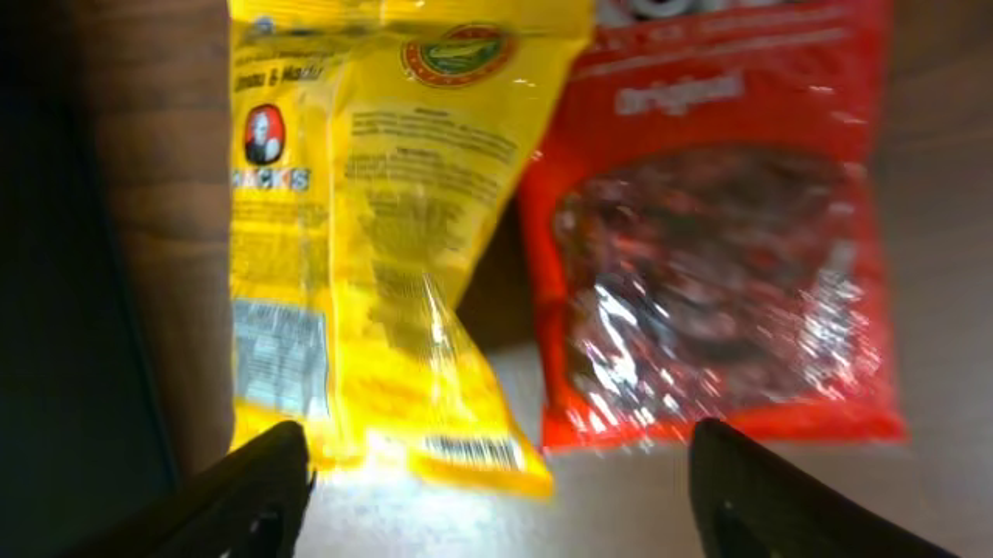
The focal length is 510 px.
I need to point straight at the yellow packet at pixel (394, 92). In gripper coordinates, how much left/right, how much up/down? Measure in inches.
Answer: Shift 0.9 inches to the left and 2.4 inches up.
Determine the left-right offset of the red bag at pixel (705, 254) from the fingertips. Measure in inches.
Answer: Approximately 2.3 inches to the right.
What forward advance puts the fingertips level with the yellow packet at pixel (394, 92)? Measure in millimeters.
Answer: 55 millimeters.
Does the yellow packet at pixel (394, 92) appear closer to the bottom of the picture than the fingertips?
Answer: No.
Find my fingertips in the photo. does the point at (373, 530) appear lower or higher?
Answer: The point at (373, 530) is lower in the photo.
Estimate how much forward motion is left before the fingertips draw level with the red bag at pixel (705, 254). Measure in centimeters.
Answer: 5.5 centimeters more.
